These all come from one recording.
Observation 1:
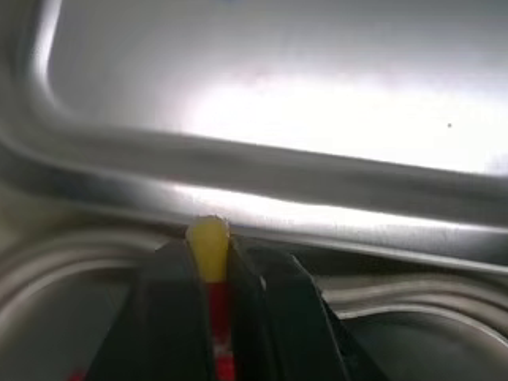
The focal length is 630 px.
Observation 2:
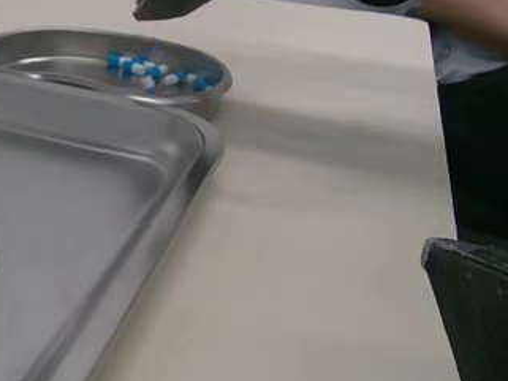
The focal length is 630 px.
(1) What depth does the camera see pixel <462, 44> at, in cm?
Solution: The scene depth at pixel <462, 44> is 107.3 cm.
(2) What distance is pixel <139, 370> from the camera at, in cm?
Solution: The scene depth at pixel <139, 370> is 21.0 cm.
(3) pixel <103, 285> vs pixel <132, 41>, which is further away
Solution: Of pixel <103, 285> and pixel <132, 41>, the camera is farther from pixel <132, 41>.
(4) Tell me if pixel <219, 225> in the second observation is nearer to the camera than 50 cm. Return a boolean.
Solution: true
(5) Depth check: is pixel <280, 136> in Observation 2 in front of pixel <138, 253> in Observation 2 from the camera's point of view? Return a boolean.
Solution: false
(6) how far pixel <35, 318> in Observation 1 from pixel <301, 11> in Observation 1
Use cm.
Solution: The Euclidean distance from pixel <35, 318> in Observation 1 to pixel <301, 11> in Observation 1 measures 11.9 cm.
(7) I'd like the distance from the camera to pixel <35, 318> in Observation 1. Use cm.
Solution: The z-distance from the camera to pixel <35, 318> in Observation 1 is 15.9 cm.
